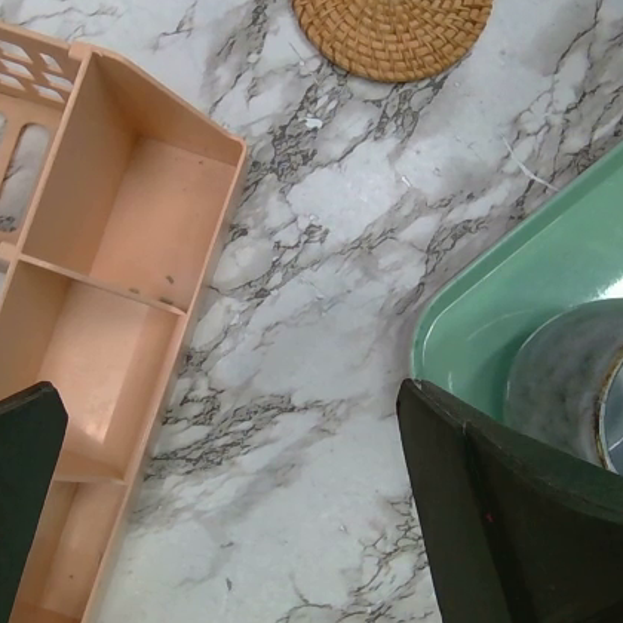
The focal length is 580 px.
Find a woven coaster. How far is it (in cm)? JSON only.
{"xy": [389, 18], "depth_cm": 30.2}
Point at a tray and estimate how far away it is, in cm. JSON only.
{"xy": [616, 236], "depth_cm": 29.8}
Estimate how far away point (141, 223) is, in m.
0.301
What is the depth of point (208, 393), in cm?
29.9
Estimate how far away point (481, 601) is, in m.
0.098
